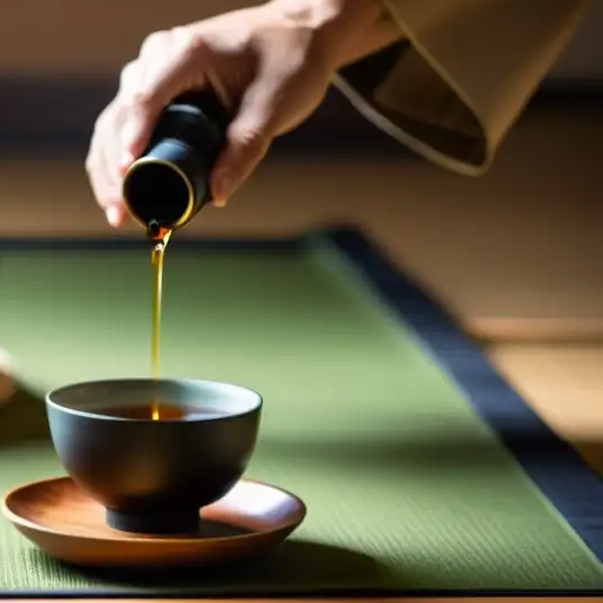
**Question:** How far back from the lens is the wooden saucer @ (115, 548)?
[A] 9 feet
[B] 4 feet
[C] 2 feet
[D] 19 feet
**Answer:** B

**Question:** The dark tea bowl less wide than 0.2 feet?
[A] No
[B] Yes
**Answer:** A

